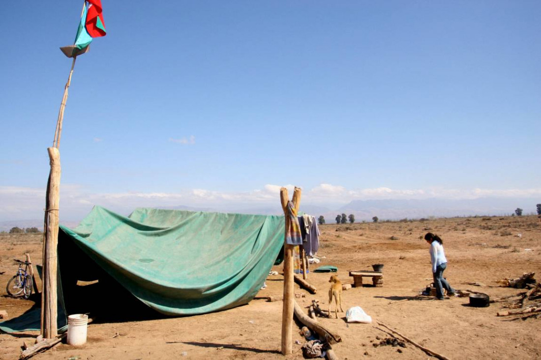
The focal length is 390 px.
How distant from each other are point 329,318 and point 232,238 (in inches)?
147

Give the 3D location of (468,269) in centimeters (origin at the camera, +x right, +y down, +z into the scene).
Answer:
(694, 315, 1354)

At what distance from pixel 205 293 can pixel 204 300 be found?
0.25 metres

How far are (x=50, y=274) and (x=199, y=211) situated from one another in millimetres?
5735

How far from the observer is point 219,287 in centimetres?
857

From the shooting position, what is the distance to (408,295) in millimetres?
9883

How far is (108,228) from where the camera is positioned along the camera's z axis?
9.46 metres

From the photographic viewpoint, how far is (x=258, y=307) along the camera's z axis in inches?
358

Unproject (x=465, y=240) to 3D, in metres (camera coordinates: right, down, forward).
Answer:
(11.81, 3.66, 23.44)

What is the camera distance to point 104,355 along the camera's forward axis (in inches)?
231

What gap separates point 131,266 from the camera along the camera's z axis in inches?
308

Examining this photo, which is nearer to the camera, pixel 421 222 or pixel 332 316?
pixel 332 316

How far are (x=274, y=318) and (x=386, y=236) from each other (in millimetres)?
22894

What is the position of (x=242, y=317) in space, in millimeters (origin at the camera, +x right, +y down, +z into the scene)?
(-586, 2895, 8164)

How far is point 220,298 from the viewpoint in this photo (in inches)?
342

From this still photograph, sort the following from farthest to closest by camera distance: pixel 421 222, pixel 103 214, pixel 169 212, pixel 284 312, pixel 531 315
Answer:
1. pixel 421 222
2. pixel 169 212
3. pixel 103 214
4. pixel 531 315
5. pixel 284 312

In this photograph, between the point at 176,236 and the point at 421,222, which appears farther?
the point at 421,222

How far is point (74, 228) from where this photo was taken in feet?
29.5

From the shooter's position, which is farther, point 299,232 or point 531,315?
point 531,315

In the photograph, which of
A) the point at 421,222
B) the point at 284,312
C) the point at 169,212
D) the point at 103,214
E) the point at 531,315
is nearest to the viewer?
the point at 284,312

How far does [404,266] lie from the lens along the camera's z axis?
15.0 meters

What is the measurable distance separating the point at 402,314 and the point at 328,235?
21.1 m

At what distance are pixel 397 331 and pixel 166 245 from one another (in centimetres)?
592
